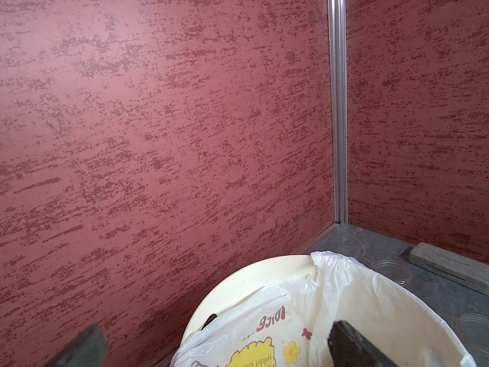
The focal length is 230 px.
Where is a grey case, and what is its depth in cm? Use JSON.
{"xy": [456, 268], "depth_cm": 56.7}
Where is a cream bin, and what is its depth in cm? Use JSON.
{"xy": [247, 281], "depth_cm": 34.2}
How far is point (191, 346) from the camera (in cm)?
25.8
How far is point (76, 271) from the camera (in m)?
0.43
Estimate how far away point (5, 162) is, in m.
0.34
